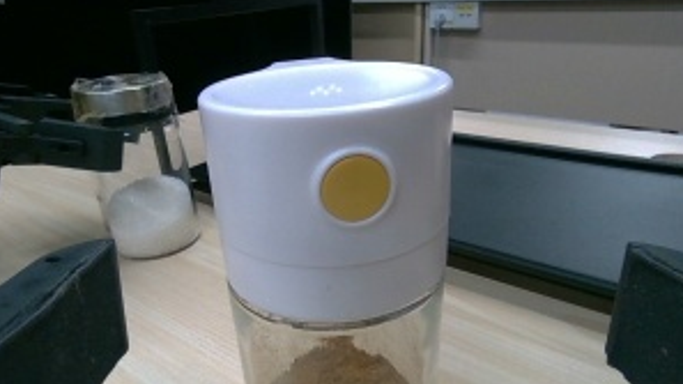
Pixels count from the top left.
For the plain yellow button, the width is 1.6 centimetres.
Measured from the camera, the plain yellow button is 11.5 centimetres away.
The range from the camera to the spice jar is 12.7 centimetres.
